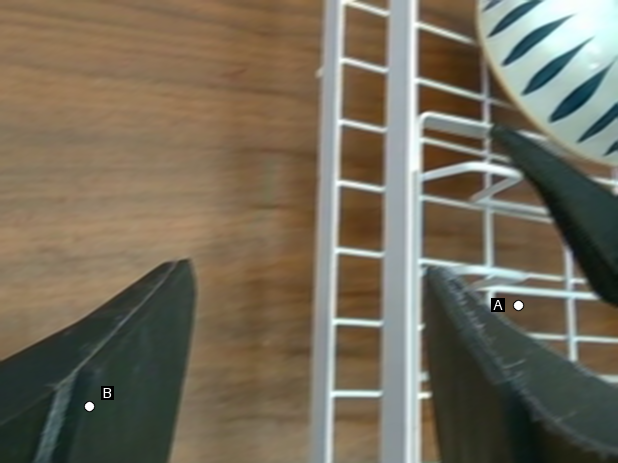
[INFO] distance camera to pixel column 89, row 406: 9.0 cm
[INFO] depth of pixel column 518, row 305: 36.3 cm
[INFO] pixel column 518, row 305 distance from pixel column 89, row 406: 30.5 cm
